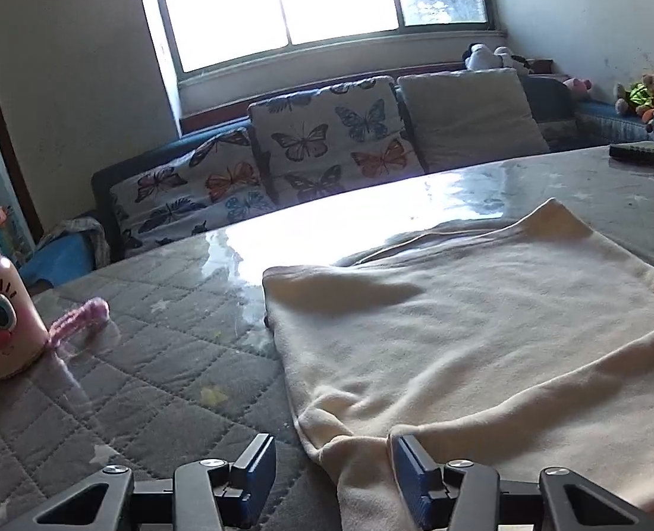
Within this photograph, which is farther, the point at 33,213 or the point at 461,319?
the point at 33,213

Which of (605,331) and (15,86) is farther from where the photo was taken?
(15,86)

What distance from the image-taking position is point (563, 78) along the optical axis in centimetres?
206.3

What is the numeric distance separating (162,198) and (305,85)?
1163 mm

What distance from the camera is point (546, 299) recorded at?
27.6cm

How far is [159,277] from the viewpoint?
0.459 meters

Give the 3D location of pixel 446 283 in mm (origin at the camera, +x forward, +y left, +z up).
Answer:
(322, -89, -12)

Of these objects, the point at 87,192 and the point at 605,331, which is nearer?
the point at 605,331

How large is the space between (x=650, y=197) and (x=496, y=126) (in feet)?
5.023

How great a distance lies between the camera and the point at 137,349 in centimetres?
32.9

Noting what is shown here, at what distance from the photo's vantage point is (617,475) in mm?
133

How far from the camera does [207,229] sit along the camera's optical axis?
1.545 m

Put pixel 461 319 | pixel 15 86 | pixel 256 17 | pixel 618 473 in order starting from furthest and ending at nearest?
pixel 256 17 > pixel 15 86 > pixel 461 319 > pixel 618 473

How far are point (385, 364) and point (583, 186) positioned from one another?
38.8 centimetres

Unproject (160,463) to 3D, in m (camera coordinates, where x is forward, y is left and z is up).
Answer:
(0.210, 0.091, -0.104)

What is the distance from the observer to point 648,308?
0.792ft

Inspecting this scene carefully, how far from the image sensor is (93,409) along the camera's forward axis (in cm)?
26.6

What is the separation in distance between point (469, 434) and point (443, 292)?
156 mm

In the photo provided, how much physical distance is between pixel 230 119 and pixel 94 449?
2039 mm

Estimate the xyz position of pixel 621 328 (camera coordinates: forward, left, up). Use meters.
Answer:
(0.231, -0.185, -0.032)

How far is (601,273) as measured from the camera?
29.3 cm

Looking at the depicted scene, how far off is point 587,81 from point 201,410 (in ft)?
8.178

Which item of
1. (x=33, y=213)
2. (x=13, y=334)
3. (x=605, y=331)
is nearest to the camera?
(x=605, y=331)
